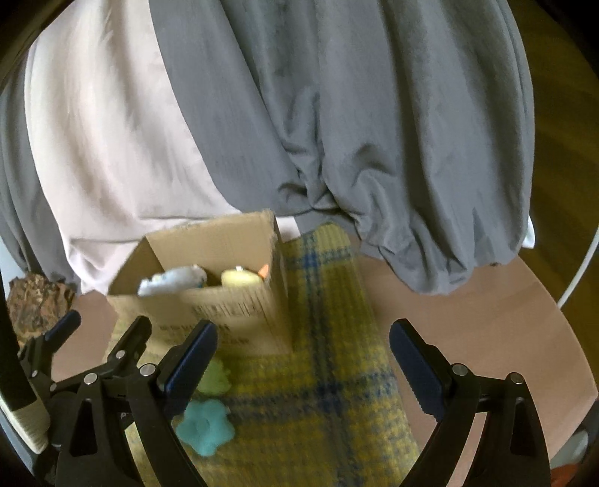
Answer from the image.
Prompt: I need to know: is the spot at (297, 58) nearer the camera than the spot at (261, 299) is?
Response: No.

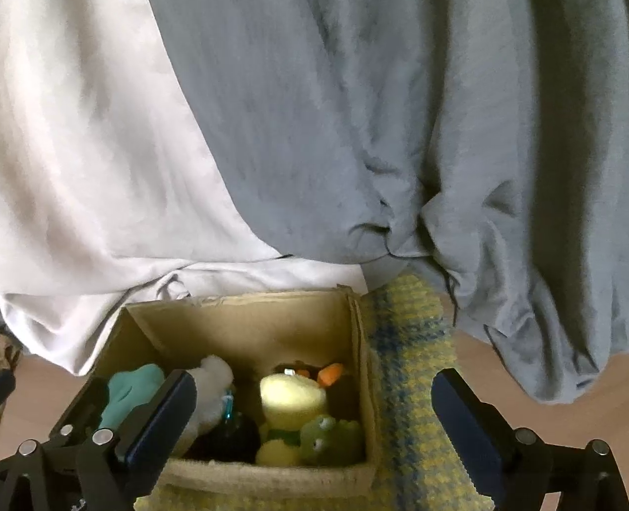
Prompt: I need to know: is the spot at (334, 76) nearer the camera than the spot at (414, 285) is?
Response: Yes.

